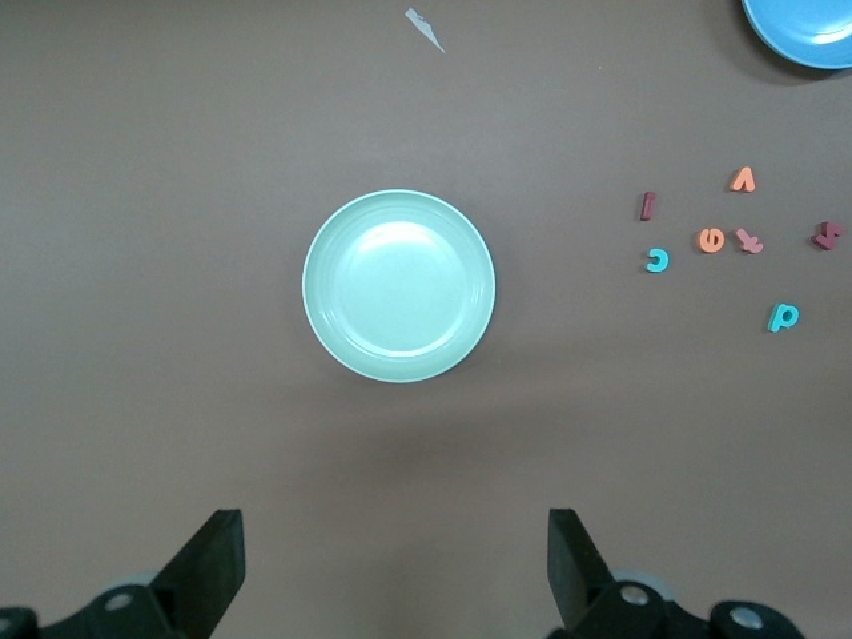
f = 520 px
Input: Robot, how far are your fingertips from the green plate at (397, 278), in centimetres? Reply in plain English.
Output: Straight-line range from the fingertips to the green plate at (397, 278): 39.9 cm.
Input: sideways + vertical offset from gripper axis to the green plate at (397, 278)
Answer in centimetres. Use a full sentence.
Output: The in-plane displacement from the gripper axis to the green plate at (397, 278) amounts to 2.5 cm to the left and 7.7 cm up.
